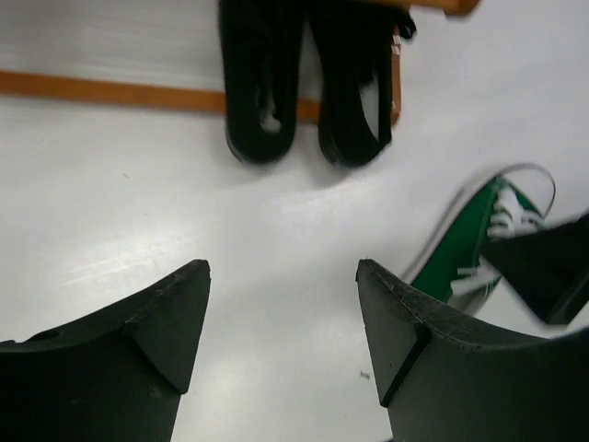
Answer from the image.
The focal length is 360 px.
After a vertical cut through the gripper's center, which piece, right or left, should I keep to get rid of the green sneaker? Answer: left
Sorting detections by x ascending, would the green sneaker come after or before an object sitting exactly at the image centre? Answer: after
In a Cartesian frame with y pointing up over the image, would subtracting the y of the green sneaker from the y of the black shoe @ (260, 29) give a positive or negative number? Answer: positive
